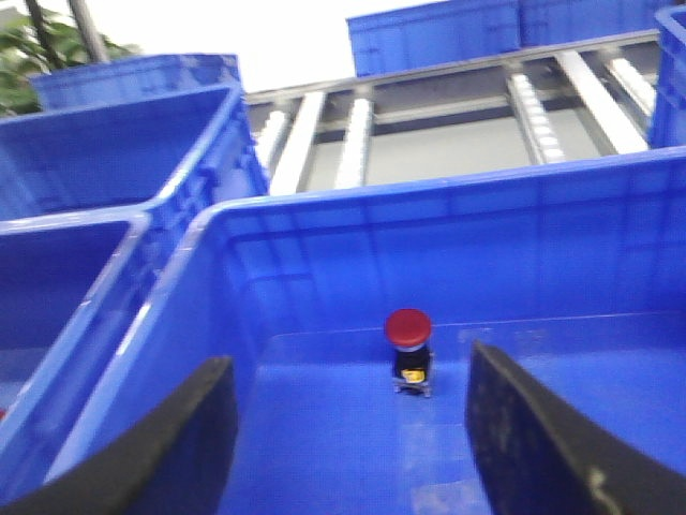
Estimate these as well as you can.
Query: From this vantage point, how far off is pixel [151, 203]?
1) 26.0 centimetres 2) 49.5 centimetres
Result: 2) 49.5 centimetres
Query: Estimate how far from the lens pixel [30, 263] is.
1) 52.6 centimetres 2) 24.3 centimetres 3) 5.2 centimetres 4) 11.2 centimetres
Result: 1) 52.6 centimetres
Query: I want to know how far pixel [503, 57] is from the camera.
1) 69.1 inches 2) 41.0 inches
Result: 2) 41.0 inches
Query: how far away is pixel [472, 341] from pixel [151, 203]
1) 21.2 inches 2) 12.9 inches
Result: 2) 12.9 inches
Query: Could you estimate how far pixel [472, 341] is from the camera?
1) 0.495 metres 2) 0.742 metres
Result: 1) 0.495 metres
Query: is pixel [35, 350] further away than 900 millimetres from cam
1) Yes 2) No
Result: 2) No
